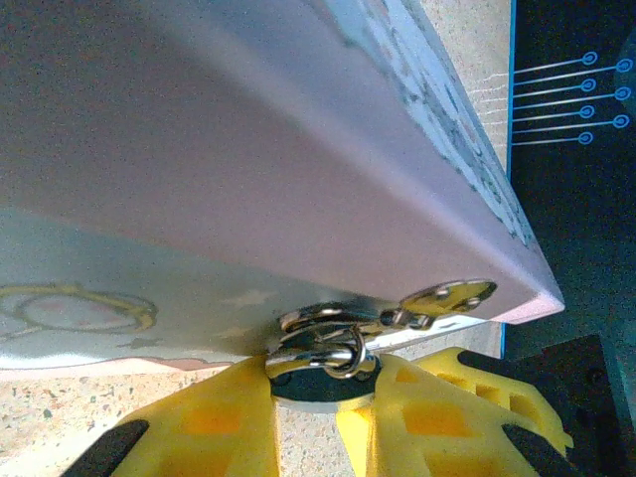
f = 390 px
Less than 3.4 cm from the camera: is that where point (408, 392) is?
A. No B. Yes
A
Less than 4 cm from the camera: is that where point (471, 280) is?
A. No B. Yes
A
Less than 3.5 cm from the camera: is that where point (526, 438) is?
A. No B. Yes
A
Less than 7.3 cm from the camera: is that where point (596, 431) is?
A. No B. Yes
A
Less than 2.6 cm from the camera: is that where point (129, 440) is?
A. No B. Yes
A
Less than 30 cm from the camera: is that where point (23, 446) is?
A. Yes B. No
A
